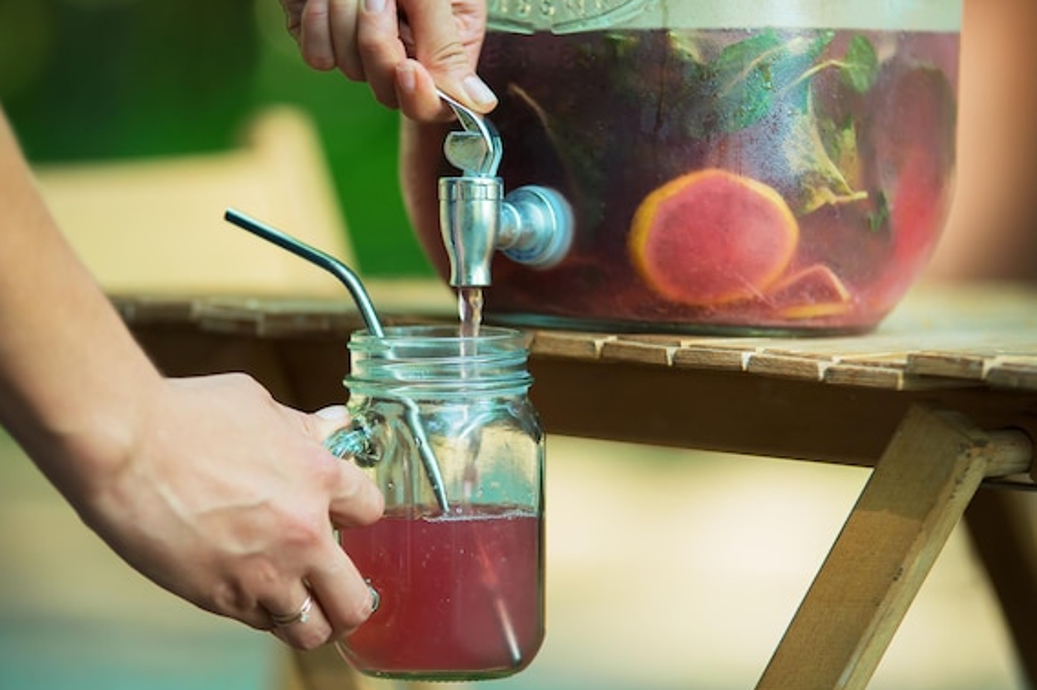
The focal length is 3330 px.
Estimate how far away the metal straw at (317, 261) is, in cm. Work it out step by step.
Edge pixels: (227, 209), (383, 331)
True size ≈ 7.1 cm
Size in the image = √((383 - 227)² + (331 - 209)²) = 198 px
Depth = focal length × true size / size in the image = 3330 × 7.1 / 198 = 119.4 cm
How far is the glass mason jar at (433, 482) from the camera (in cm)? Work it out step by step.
Edge pixels: (437, 326), (437, 680)
True size ≈ 12.4 cm
Size in the image = 680 - 326 = 354 px
Depth = focal length × true size / size in the image = 3330 × 12.4 / 354 = 116.6 cm
